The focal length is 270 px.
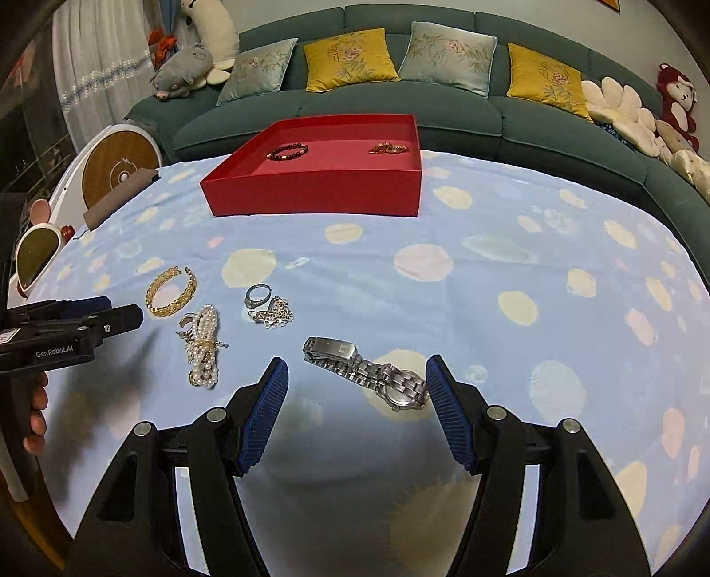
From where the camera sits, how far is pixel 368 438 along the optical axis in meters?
0.130

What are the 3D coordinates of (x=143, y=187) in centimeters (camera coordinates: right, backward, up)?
(-46.0, -42.9, 21.7)

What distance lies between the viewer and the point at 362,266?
21.6 centimetres

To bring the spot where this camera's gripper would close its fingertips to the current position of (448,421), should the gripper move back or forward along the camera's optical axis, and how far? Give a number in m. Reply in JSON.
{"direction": "back", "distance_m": 0.043}

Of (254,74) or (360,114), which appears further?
(254,74)

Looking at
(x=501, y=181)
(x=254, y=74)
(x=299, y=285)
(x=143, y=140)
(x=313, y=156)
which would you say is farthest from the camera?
(x=254, y=74)

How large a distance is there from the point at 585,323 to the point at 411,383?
153mm

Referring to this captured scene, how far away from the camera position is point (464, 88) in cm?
86.5

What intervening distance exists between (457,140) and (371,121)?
0.514m

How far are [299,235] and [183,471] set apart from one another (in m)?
0.216

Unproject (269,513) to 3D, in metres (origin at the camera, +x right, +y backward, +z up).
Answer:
(-0.045, -0.102, -0.119)

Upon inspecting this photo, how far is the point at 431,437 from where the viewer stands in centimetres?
12.7

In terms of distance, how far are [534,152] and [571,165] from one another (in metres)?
0.154

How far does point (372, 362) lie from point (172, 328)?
164 millimetres

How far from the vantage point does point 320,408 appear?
0.473 ft

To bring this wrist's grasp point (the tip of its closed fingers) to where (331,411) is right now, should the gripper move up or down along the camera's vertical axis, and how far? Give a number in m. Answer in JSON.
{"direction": "down", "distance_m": 0.033}

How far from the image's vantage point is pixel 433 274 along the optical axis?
20.4 centimetres

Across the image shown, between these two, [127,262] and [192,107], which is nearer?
[127,262]

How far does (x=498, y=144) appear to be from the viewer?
0.719 m

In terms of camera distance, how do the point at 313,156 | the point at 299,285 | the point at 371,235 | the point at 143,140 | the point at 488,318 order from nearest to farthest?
the point at 488,318
the point at 299,285
the point at 371,235
the point at 313,156
the point at 143,140

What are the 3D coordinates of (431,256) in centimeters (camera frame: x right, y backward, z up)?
(6.3, -21.7, 2.6)

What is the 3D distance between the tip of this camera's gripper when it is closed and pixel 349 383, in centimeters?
3.2

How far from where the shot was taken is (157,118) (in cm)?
87.7

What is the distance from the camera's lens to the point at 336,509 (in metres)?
0.104

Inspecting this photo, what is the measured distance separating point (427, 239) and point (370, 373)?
134 millimetres

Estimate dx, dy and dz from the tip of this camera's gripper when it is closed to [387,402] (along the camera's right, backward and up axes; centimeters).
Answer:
(1.7, -1.4, -2.8)

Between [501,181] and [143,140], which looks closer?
[501,181]
